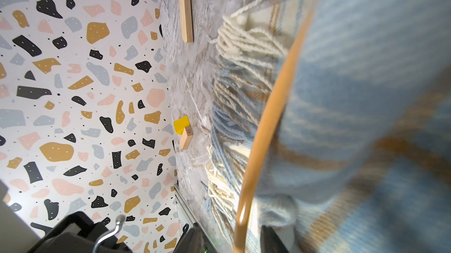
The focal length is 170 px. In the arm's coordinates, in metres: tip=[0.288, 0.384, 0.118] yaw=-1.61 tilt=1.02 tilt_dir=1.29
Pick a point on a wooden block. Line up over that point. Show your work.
Wooden block: pixel (186, 140)
Spot straight below the gripper: (235, 234)
Offset right in the image ≈ -0.332 m
Offset up in the image ≈ -0.035 m, ignoring height (the point only appears above the landing spot because of the viewpoint)
Image right, in the arm's axes = (cos(yaw), sin(yaw)) = (cos(-1.61), sin(-1.61)) = (-0.039, -0.999)
Image up, in the arm's axes = (-sin(yaw), cos(yaw)) = (0.999, -0.039)
Move = offset right · image right + offset up · image up = -0.332 · (-0.039, -0.999) + (-0.035) · (0.999, -0.039) = (-0.022, 0.333) m
New position = tip + move = (0.288, 0.384) + (-0.022, 0.333) = (0.266, 0.717) m
Length of the move = √((-0.022)² + 0.333²) = 0.334 m
Lined up to begin with (within 0.02 m)? 0.334 ≥ 0.02, so no
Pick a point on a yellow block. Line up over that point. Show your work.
Yellow block: pixel (181, 123)
Spot straight below the gripper: (235, 234)
Offset right in the image ≈ -0.347 m
Offset up in the image ≈ 0.002 m
Image right, in the arm's axes = (cos(yaw), sin(yaw)) = (cos(-1.61), sin(-1.61)) = (-0.039, -0.999)
Image up, in the arm's axes = (-sin(yaw), cos(yaw)) = (0.999, -0.039)
Move = offset right · image right + offset up · image up = -0.347 · (-0.039, -0.999) + 0.002 · (0.999, -0.039) = (0.016, 0.347) m
New position = tip + move = (0.288, 0.384) + (0.016, 0.347) = (0.304, 0.731) m
Length of the move = √(0.016² + 0.347²) = 0.347 m
Lined up to begin with (within 0.02 m)? 0.347 ≥ 0.02, so no
